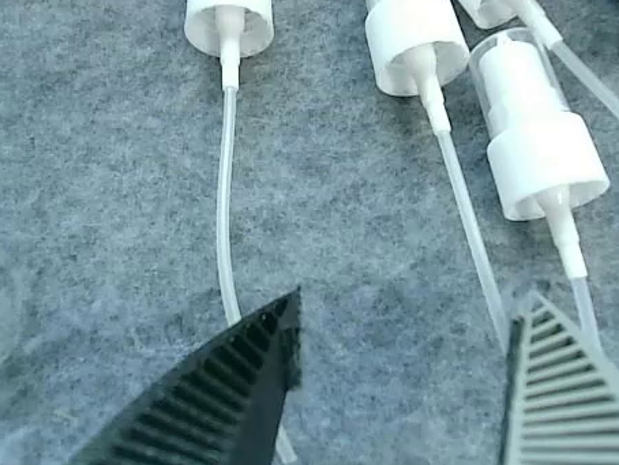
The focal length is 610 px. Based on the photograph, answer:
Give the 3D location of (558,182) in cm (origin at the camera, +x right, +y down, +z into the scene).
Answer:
(5.4, -1.1, 13.2)

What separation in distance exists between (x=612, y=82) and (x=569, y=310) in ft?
0.197

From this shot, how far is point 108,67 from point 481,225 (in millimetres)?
115

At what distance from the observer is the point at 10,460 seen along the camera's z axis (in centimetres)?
15.1

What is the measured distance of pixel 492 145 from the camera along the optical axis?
0.143m

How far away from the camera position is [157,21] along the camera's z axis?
0.183 metres

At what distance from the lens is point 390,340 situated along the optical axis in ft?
0.482

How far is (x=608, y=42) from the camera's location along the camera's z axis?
159 millimetres

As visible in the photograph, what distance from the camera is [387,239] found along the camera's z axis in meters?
0.154

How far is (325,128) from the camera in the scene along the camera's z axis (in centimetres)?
16.5

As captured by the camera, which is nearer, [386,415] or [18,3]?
[386,415]

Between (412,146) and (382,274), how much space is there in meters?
0.035

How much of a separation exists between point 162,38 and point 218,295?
0.080 m

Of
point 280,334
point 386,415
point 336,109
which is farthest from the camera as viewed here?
point 336,109

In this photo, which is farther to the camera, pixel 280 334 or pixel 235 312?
pixel 235 312

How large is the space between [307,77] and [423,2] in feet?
0.122

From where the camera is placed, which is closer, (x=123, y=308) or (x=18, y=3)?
(x=123, y=308)

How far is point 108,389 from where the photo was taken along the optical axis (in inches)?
6.00

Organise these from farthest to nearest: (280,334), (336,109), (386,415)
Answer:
(336,109) > (386,415) > (280,334)

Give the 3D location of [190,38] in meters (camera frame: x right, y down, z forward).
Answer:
(-0.033, -0.053, 0.168)

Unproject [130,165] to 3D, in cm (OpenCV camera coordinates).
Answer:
(-4.9, -1.8, 17.0)

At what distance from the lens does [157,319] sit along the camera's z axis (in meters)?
0.156

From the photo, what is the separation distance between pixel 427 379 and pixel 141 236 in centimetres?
8.1
